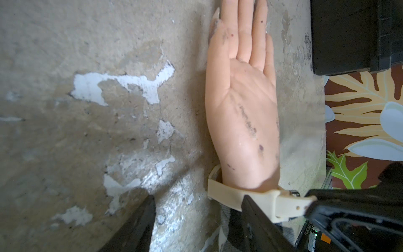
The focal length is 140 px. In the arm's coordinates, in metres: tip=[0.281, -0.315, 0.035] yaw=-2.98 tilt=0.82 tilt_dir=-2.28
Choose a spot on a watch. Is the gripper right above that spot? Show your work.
Watch: at (262, 196)
Going straight down, the gripper lands at: (181, 191)
Error right in the picture: about 0.036 m
Error up in the picture: about 0.003 m
Picture right, in the arm's axes = (cos(yaw), sin(yaw)) = (cos(-2.98), sin(-2.98)) = (-0.987, -0.161)
Picture up, in the arm's axes = (-sin(yaw), cos(yaw)) = (0.161, -0.987)
Move = error right * picture right + error up * picture up = 0.036 * (-0.987, -0.161) + 0.003 * (0.161, -0.987) = (-0.035, -0.009) m
Target = tip + move = (0.281, -0.315) + (-0.035, -0.009) = (0.246, -0.324) m
Distance to move = sqrt((-0.035)^2 + (-0.009)^2) = 0.036 m
Lined up (within 0.02 m)? 0.036 >= 0.02, so no
